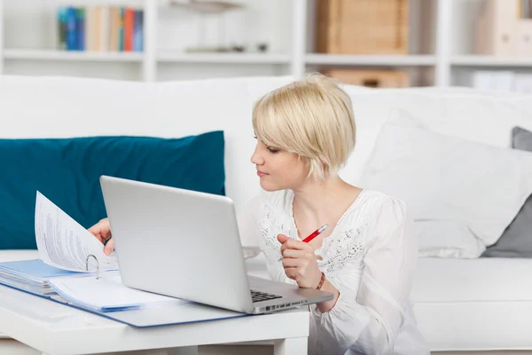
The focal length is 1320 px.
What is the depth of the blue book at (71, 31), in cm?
618.4
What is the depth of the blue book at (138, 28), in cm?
625.4
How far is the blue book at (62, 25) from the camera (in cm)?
621.4
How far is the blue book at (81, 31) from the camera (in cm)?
620.7
